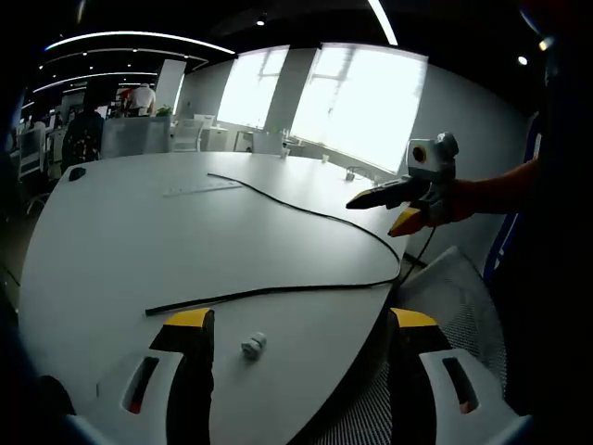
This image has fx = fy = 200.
Now determine: the point at (393, 135) or the point at (253, 170), which is farther from the camera? the point at (393, 135)
Determine whether the point at (192, 211) or the point at (360, 146) is closer to the camera. the point at (192, 211)
Which is nearer to us in this shot, the point at (346, 76) or the point at (255, 276)? the point at (255, 276)
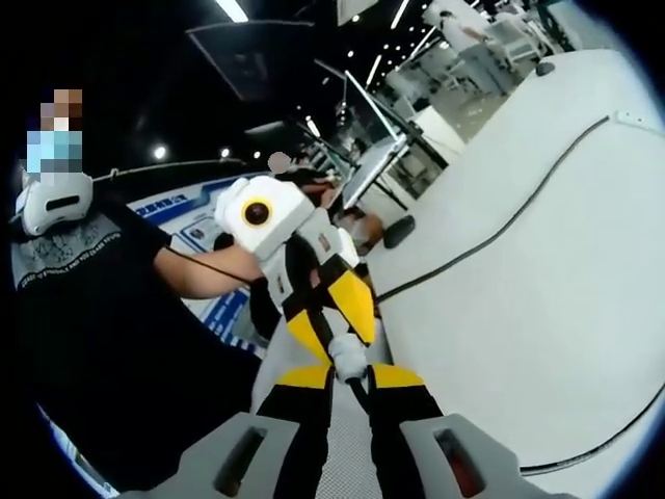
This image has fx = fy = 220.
Now determine: the point at (475, 264) or the point at (407, 247), which is farther from the camera? the point at (407, 247)
Determine whether the point at (265, 193) or the point at (348, 406) is closer to the camera. the point at (265, 193)
Which is nearer to us in this shot, the point at (454, 206) or the point at (445, 107)? the point at (454, 206)
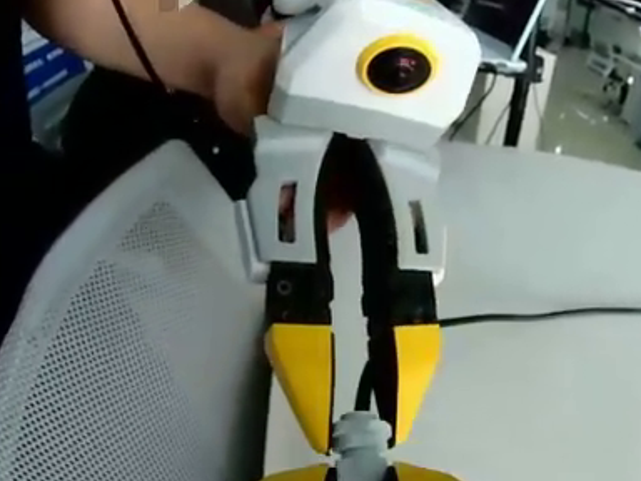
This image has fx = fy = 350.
Now determine: the point at (595, 65) or the point at (299, 401), which is farther from the camera? the point at (595, 65)
Determine whether the point at (491, 445) or the point at (616, 102) is closer to the camera. the point at (491, 445)
Which is nearer to us in this shot, the point at (214, 363) or the point at (551, 129)? the point at (214, 363)
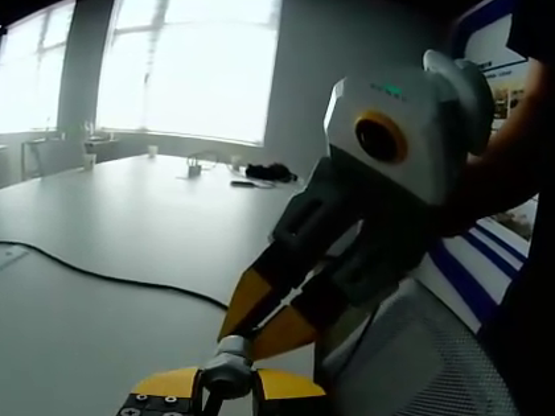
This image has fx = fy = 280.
Determine whether the point at (213, 90) or the point at (401, 87) is closer to the camera. the point at (401, 87)
Which is nearer to us in this shot, the point at (127, 90) or the point at (361, 330)? the point at (361, 330)
